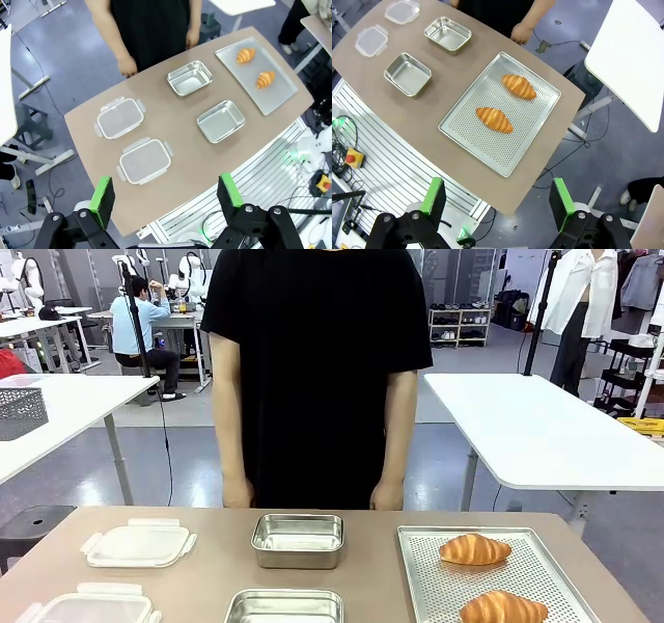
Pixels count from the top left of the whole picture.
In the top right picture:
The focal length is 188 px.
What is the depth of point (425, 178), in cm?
74.3
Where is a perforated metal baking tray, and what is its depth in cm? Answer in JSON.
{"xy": [488, 148], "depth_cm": 66.5}
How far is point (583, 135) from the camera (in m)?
1.66
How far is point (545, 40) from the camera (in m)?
1.86
